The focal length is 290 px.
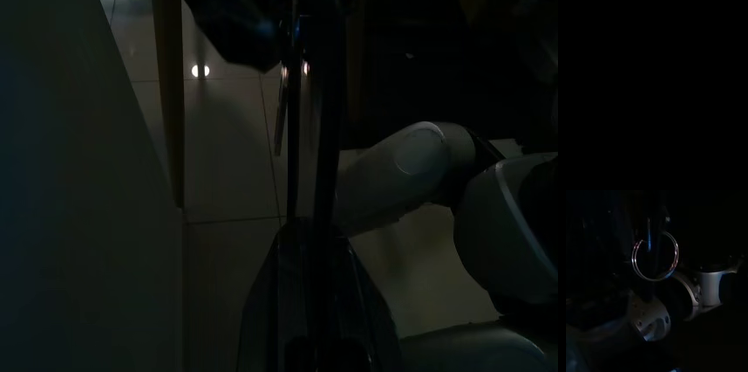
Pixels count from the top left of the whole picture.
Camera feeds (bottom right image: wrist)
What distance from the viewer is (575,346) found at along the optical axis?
19.6 cm

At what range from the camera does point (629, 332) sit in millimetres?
205

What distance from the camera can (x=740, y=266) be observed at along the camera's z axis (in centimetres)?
35.6

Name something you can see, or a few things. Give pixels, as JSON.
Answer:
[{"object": "metal ring", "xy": [655, 258]}]

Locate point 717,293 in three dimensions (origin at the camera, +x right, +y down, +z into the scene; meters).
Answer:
(0.079, 0.017, 0.374)

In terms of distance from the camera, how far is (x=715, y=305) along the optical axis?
38.3 cm

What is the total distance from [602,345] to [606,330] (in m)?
0.011

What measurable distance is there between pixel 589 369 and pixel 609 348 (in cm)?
1.9

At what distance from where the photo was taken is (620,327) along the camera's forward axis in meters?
0.203

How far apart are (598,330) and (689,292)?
18.8 centimetres

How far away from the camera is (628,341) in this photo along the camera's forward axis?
0.202m

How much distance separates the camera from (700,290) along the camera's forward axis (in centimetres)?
37.4

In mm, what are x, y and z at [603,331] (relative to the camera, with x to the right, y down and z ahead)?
(-37, 35, 199)

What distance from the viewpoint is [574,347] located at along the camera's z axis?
0.198 m

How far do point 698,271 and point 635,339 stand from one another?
18.8 cm
